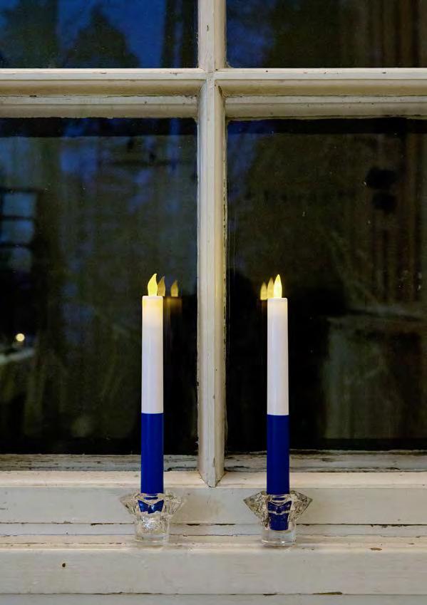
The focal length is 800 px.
[INFO] the candle at pixel column 152, row 393 breadth (centimetres): 2
[INFO] point-to-point distance the white upper part of candle at pixel column 152, row 355–the candle at pixel column 152, row 393 (centimetres): 4
[INFO] distance the faceted glass candlestick at pixel column 278, row 515 to the blue lower part of candle at pixel column 277, row 454 (centimetres): 6
[INFO] the white upper part of candle at pixel column 152, row 355 physical width (centimetres): 2
[INFO] the blue lower part of candle at pixel column 277, row 454 width (real) (centimetres): 2
